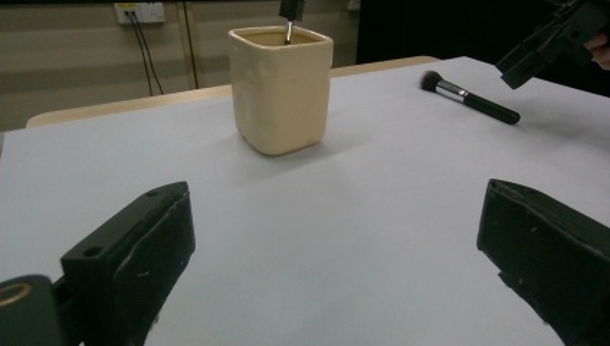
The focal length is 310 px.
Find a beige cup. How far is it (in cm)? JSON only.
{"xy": [281, 82], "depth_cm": 27.0}
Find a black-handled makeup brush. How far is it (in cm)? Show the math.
Pixel: (435, 84)
Opposite edges: (424, 78), (515, 123)
Apparent span = sqrt((515 - 424)**2 + (123 - 78)**2) = 102 px
Actual span ~ 15.0 cm
Distance from the camera = focal length * actual span / apparent span = 310 * 15.0 / 102 = 45.6 cm
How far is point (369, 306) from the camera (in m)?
0.188
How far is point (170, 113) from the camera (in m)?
0.390
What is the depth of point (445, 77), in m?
0.568
